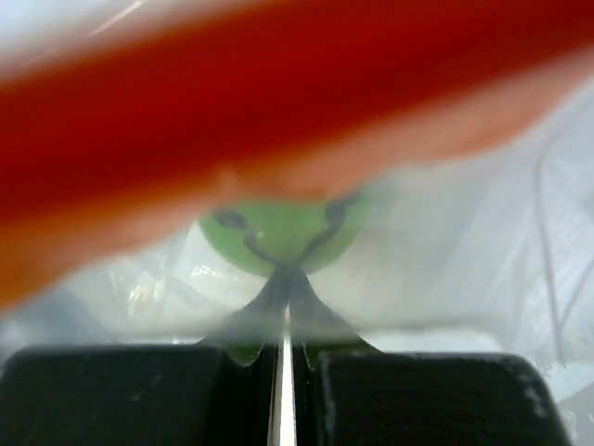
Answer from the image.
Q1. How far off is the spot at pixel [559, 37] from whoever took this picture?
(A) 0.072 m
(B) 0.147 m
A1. B

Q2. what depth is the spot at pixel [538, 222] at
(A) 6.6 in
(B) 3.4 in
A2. A

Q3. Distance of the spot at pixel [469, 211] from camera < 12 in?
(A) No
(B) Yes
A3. B

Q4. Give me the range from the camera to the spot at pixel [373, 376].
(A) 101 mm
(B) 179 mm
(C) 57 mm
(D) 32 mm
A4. D

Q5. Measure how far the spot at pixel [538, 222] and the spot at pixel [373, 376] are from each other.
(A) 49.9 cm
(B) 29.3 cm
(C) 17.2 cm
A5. C

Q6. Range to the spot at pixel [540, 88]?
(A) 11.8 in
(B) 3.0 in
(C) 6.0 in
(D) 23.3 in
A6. C

